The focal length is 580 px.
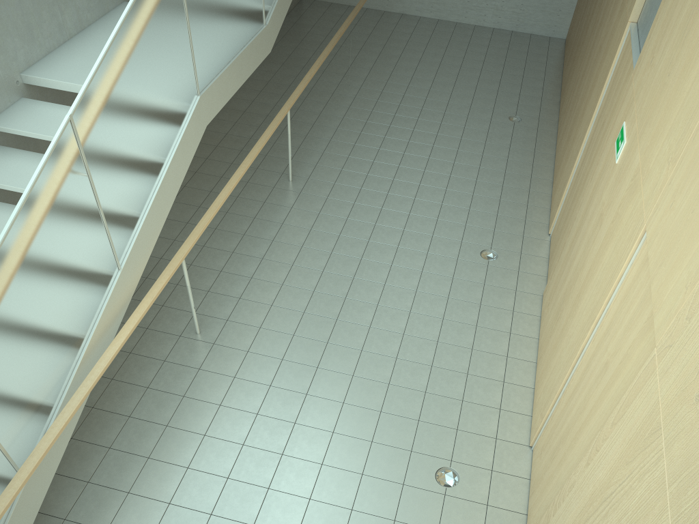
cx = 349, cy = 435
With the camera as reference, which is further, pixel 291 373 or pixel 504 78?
pixel 504 78

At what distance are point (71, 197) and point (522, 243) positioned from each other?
15.3ft

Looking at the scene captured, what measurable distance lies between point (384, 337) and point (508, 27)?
8.05 metres

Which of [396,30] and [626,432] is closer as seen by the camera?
[626,432]

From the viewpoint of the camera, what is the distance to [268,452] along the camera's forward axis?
4.54 m

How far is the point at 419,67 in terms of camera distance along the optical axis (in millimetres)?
8920

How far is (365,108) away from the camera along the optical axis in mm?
8029

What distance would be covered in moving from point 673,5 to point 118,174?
142 inches

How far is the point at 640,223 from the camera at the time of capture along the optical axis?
3.14 m

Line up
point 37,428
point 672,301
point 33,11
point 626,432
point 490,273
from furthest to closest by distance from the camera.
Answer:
point 490,273, point 33,11, point 37,428, point 626,432, point 672,301

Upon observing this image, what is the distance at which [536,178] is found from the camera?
23.5 feet

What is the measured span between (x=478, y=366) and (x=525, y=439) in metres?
0.85

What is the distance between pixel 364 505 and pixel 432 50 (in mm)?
8510

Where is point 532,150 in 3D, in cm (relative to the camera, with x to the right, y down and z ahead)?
(239, -373, 758)

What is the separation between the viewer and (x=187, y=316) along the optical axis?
5.40 metres

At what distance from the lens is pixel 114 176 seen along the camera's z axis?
146 inches

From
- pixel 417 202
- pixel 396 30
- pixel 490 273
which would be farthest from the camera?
pixel 396 30

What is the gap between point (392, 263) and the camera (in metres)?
6.02

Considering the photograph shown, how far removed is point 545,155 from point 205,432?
19.4ft

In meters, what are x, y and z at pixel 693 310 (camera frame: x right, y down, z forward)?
(1.31, -0.48, 2.21)

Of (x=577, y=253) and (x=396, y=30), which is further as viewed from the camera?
(x=396, y=30)

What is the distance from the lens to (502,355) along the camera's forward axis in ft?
17.4

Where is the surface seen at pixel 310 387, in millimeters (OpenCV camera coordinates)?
(-329, -407, 4952)
